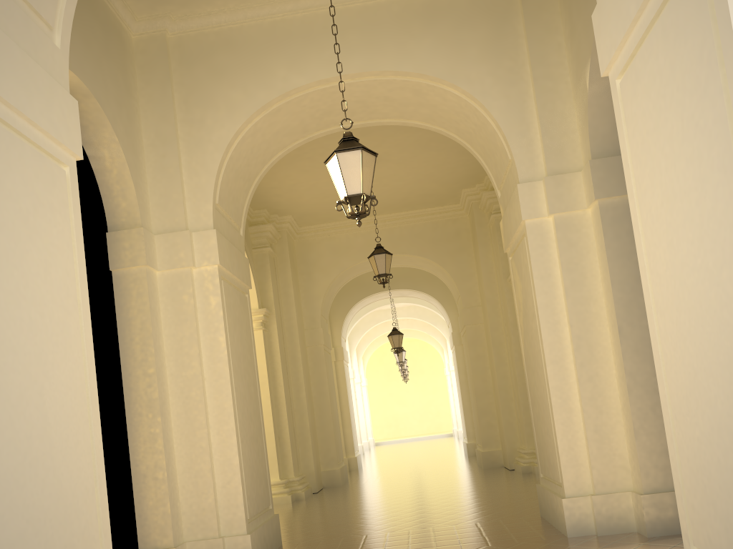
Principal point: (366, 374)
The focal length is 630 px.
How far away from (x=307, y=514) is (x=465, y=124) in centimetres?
696

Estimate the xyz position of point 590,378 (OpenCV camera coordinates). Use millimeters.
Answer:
(2461, 45, 6874)

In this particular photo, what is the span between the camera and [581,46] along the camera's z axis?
21.6 ft

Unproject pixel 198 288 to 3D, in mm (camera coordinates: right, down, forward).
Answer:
(-1978, -1014, 7388)

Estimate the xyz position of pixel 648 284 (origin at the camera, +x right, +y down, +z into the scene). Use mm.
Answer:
(1736, -551, 3853)

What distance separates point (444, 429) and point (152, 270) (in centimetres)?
3582

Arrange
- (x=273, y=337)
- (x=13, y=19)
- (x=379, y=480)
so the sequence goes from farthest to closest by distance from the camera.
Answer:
1. (x=379, y=480)
2. (x=273, y=337)
3. (x=13, y=19)

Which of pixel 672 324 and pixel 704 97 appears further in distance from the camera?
pixel 672 324

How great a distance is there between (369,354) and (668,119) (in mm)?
33861

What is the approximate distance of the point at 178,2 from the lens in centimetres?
724

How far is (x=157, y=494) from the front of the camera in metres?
6.86

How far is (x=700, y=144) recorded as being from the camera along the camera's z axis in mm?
3008

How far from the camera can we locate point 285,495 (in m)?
13.4

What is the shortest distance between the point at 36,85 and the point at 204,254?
3.54 metres

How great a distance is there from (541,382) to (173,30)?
20.1ft

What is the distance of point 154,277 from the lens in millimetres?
7245

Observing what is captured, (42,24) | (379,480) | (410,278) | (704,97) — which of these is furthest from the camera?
(410,278)

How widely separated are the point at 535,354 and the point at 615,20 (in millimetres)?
4286

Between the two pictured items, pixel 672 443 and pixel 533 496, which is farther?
pixel 533 496

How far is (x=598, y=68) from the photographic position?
6.43 m

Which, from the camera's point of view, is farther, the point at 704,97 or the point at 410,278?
the point at 410,278

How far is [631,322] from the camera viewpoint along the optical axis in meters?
6.59

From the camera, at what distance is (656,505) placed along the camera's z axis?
6.41 m
